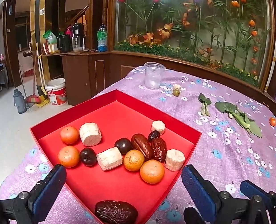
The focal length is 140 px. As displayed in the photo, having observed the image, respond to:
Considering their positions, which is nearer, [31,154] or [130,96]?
[31,154]

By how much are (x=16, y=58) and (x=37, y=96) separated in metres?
1.754

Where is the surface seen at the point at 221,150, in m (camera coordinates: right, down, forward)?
(0.194, 0.082, 0.261)

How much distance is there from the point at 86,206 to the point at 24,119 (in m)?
1.938

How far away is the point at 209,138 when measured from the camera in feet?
0.953

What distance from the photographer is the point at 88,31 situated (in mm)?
1345

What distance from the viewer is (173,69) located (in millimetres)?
1322

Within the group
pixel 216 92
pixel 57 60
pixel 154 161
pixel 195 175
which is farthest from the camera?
pixel 57 60

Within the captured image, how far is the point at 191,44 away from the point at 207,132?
124.6cm

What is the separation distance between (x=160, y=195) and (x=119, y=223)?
77 millimetres

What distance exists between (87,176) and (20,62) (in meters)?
4.441

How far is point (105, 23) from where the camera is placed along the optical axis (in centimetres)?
128.5

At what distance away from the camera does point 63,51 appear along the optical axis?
4.524 feet

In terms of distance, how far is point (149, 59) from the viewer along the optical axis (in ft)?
4.412

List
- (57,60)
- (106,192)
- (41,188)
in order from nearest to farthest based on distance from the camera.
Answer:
(41,188) → (106,192) → (57,60)

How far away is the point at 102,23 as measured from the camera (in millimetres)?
1337

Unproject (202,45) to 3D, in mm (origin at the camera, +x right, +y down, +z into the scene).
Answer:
(678, -707, 1191)

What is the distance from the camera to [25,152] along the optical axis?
0.976m

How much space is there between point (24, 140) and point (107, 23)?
5.211 ft

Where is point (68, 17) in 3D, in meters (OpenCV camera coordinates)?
(-0.990, -1.470, 1.510)

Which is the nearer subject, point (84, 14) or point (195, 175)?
point (195, 175)

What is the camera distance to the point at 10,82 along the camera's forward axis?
7.520 ft

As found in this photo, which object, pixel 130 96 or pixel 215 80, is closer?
pixel 130 96
